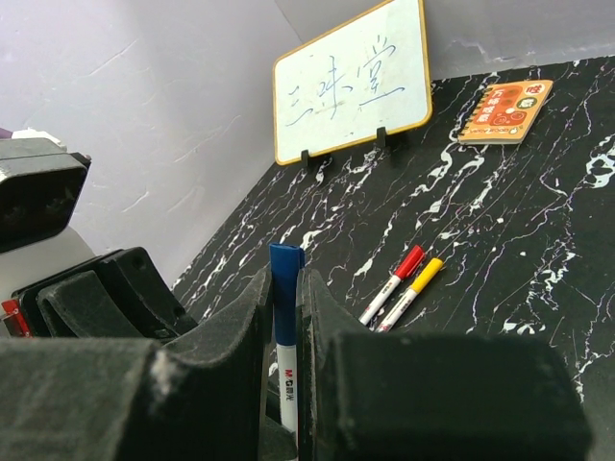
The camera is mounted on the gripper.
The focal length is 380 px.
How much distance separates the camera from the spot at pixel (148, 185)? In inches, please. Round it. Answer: The spot at pixel (148, 185) has a depth from the camera of 27 in.
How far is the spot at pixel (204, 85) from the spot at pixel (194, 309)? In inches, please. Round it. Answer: The actual distance between the spot at pixel (204, 85) and the spot at pixel (194, 309) is close to 16 in.
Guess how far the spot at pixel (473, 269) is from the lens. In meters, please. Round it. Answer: The distance between the lens and the spot at pixel (473, 269) is 0.37 m.
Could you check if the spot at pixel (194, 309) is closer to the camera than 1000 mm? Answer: Yes
